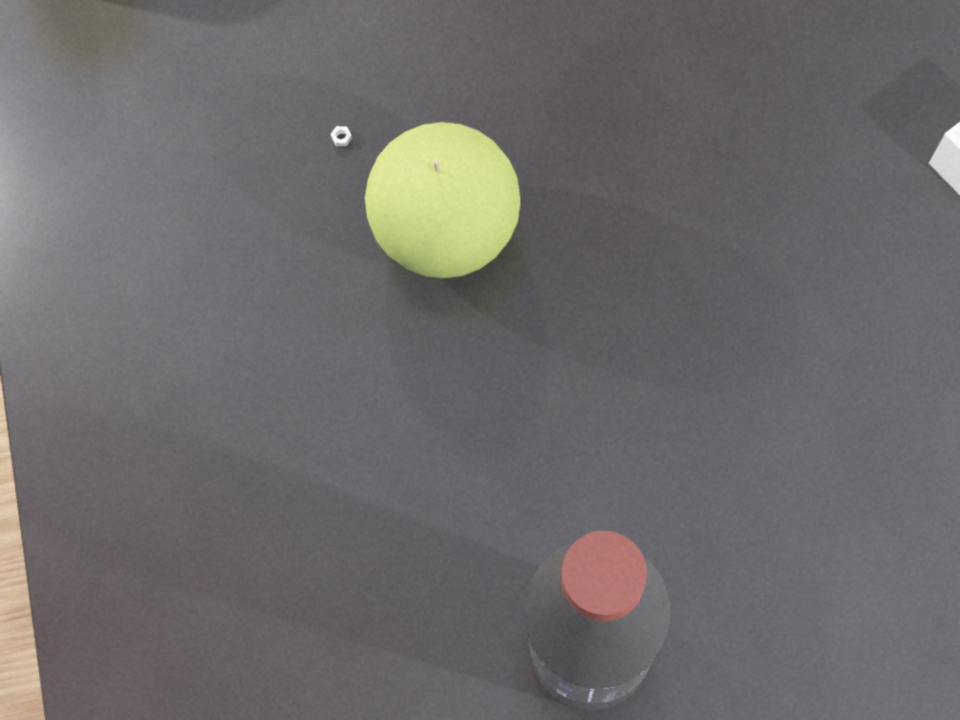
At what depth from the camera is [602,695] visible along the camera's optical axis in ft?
2.16

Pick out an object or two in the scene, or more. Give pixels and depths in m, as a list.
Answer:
- nut (338, 132): 0.836 m

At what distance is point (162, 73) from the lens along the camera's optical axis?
85.6 cm

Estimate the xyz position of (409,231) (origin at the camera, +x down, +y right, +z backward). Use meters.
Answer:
(-0.065, -0.036, -0.750)

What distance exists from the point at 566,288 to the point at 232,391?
0.19 meters

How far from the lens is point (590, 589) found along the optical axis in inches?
20.55

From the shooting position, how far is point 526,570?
0.76 m

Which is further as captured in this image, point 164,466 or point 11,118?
point 11,118

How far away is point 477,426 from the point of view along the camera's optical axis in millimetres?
782

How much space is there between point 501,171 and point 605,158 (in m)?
0.09

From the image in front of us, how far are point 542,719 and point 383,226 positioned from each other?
10.29 inches

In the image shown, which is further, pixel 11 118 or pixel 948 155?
pixel 11 118

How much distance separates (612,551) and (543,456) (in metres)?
0.25

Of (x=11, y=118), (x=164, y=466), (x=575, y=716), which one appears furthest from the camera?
(x=11, y=118)

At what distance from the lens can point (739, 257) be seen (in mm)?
803

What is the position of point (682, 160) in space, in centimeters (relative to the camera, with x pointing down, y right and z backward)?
(-11.1, 11.3, -82.2)

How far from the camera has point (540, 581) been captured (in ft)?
1.98

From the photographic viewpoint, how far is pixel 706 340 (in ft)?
2.59
